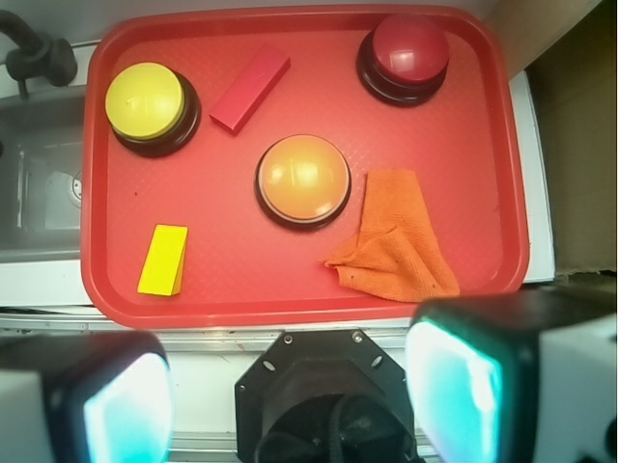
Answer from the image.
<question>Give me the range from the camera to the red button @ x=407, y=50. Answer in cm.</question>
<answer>Approximately 27.8 cm.</answer>
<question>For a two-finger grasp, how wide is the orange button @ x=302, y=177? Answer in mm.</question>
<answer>Just about 84 mm.</answer>
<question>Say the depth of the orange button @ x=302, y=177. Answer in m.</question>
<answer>It's 0.276 m away.</answer>
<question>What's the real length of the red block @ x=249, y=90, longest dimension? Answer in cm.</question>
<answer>It's 9.1 cm long.</answer>
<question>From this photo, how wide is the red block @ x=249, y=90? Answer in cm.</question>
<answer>Just about 3.2 cm.</answer>
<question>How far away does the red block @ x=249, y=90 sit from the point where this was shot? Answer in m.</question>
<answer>It's roughly 0.292 m from the lens.</answer>
